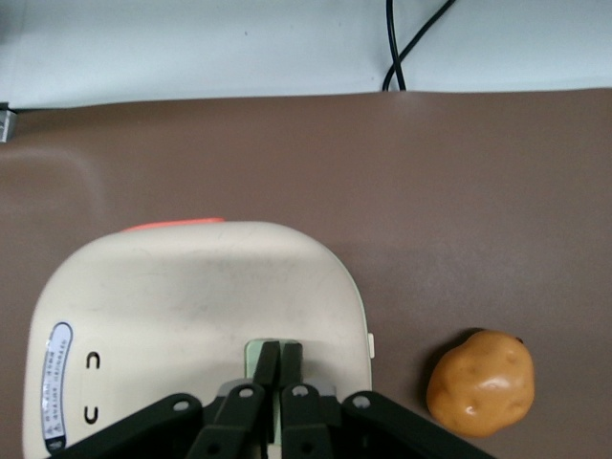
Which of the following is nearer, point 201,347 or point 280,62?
point 201,347

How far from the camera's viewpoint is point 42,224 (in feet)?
1.356

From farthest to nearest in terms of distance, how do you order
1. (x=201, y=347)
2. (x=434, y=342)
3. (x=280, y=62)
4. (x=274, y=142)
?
(x=280, y=62) → (x=274, y=142) → (x=434, y=342) → (x=201, y=347)

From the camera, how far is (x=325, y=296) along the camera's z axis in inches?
6.84

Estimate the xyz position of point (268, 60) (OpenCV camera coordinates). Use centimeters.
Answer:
(-4.8, -19.4, 42.0)

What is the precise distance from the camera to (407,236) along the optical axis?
35.5 centimetres

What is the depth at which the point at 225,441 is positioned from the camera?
0.269 feet

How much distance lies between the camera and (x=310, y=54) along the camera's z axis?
41.4cm

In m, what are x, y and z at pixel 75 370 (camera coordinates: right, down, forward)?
(-0.116, 0.069, 0.180)

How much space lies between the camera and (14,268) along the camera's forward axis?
409mm

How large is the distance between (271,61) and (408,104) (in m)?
0.165

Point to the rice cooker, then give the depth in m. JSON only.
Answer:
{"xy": [191, 305], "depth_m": 0.175}

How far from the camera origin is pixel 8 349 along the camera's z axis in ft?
1.292

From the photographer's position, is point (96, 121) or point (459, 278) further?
point (96, 121)

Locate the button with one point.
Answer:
[259, 352]

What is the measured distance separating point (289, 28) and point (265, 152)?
6.16 inches

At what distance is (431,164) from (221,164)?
0.714 ft

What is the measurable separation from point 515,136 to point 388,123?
0.124 metres

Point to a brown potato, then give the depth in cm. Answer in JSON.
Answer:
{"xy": [480, 382], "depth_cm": 27.2}

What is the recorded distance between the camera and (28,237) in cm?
41.3

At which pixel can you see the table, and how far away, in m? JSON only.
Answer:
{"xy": [458, 191], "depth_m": 0.356}
